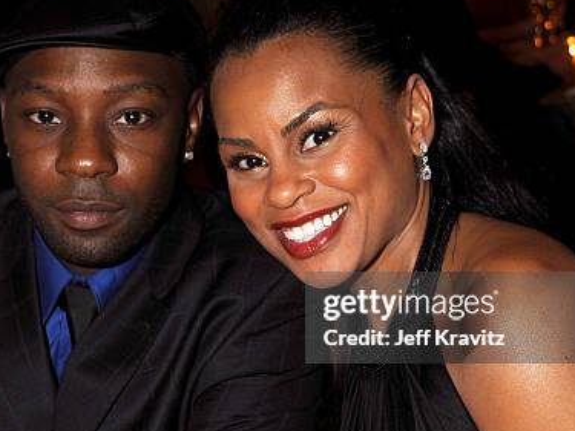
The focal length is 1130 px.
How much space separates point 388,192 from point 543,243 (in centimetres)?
20

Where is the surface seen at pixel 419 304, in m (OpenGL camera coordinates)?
(0.17, -0.11, -1.46)

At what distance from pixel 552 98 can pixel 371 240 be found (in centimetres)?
269

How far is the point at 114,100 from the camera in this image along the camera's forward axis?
5.16ft

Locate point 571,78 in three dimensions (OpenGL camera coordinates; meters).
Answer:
(1.10, 0.53, -4.49)

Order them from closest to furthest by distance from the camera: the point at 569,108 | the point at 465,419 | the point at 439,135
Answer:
1. the point at 465,419
2. the point at 439,135
3. the point at 569,108

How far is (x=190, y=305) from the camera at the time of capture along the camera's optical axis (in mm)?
1595

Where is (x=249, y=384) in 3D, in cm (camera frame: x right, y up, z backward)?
(-5, -23, -157)

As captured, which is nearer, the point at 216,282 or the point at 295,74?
the point at 295,74

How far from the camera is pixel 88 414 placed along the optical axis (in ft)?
4.99

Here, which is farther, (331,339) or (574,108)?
(574,108)

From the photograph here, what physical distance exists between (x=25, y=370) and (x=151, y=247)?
0.25m

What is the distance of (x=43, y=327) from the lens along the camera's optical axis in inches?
63.9

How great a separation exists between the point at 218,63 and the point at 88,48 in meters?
0.21

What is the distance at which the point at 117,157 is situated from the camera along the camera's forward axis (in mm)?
1561

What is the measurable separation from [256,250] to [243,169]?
9.4 inches

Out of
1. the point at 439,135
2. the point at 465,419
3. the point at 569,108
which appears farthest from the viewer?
the point at 569,108

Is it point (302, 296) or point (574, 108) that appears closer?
point (302, 296)

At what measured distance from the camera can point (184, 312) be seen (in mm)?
1590

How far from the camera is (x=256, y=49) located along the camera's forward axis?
1418mm

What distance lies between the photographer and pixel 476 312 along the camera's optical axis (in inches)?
50.9

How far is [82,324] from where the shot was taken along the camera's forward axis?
1678mm

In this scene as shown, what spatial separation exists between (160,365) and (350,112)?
1.49ft
